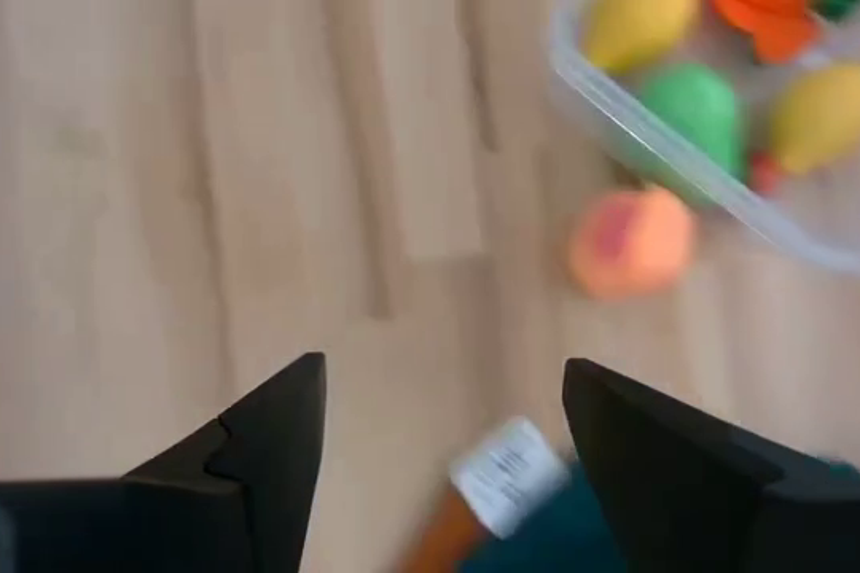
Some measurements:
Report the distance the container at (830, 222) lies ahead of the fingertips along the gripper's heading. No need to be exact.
17 centimeters

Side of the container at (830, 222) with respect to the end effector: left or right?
right

